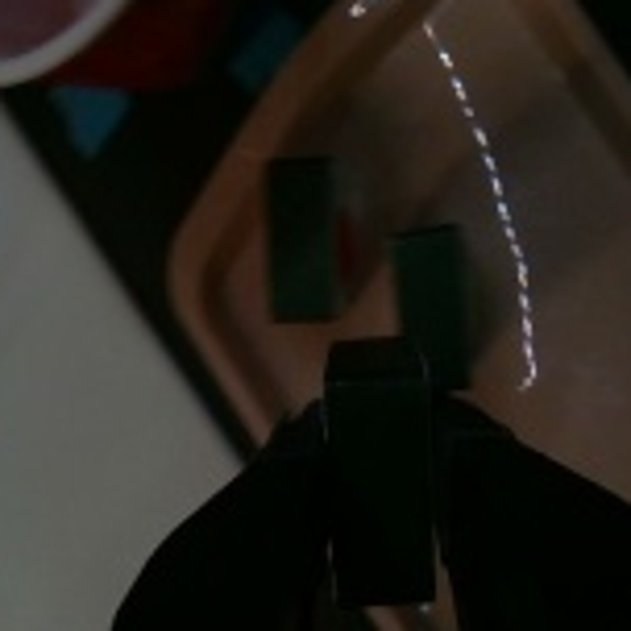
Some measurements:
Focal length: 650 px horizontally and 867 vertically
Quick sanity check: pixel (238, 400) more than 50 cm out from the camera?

No.

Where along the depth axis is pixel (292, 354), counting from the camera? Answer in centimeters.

23.3 cm.

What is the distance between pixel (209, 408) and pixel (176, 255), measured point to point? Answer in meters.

0.043 m.

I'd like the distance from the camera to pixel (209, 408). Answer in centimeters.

24.0 cm.

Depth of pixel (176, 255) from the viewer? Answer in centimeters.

23.5 cm.

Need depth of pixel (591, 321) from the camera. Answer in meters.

0.213 m.

